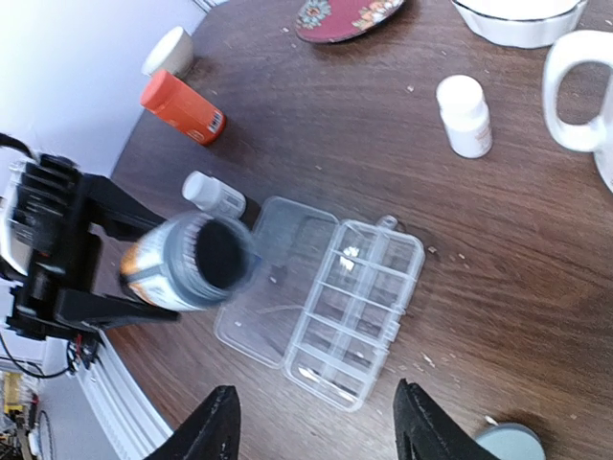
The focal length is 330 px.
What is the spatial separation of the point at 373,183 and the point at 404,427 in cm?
20.1

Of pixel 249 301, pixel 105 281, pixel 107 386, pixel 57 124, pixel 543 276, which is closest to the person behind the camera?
pixel 543 276

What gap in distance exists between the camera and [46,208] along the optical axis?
0.10 metres

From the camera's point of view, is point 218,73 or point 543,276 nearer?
point 543,276

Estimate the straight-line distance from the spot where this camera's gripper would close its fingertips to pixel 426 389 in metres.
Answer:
0.13

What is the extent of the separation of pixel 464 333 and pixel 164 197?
1.326ft

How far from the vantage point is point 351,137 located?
0.29 meters

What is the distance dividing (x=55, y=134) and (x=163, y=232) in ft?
2.05

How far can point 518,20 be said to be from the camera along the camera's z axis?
0.606 ft

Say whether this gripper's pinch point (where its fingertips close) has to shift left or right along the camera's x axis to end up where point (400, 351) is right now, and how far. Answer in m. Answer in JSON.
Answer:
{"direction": "right", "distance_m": 0.059}

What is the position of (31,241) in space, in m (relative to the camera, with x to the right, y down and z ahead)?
(-0.126, 0.006, 0.108)

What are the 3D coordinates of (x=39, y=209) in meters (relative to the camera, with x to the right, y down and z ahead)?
(-0.105, -0.007, 0.096)

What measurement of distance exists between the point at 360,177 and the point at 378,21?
0.631 feet

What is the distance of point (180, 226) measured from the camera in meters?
0.15

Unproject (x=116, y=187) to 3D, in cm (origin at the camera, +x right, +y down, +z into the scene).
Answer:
(-12.8, -2.6, 18.7)

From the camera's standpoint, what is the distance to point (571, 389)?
13.7cm

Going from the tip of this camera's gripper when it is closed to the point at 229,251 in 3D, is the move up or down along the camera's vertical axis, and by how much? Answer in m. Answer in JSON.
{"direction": "up", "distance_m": 0.043}

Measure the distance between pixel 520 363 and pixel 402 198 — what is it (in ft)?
0.48

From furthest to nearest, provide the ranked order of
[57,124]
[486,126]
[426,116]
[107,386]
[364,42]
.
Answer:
1. [57,124]
2. [107,386]
3. [364,42]
4. [426,116]
5. [486,126]

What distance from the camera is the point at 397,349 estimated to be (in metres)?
0.21

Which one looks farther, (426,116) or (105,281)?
(105,281)

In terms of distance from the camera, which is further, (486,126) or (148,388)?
(148,388)

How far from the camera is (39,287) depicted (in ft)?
0.47

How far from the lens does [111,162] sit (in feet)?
2.09

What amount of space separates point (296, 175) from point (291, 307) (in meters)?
0.12

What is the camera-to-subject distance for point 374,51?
0.31 meters

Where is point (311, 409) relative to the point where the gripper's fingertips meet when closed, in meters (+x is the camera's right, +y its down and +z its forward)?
(-0.001, 0.085, 0.130)
